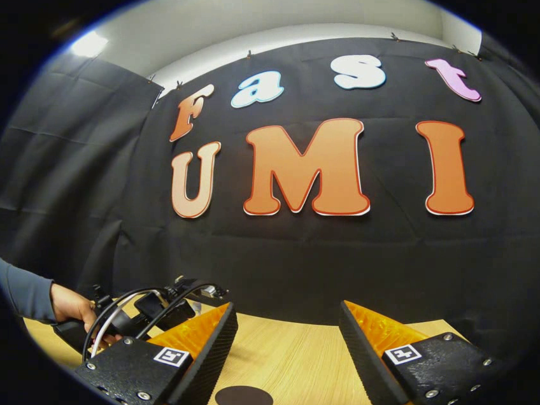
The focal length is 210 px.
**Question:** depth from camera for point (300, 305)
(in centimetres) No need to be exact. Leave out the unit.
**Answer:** 50

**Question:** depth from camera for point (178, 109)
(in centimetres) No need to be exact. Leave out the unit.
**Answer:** 94

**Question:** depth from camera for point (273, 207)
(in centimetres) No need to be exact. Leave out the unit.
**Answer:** 57

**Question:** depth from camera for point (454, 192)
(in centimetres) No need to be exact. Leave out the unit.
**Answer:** 34

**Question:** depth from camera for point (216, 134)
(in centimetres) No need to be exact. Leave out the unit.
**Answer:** 73

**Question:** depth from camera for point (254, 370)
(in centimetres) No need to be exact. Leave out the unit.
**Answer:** 26

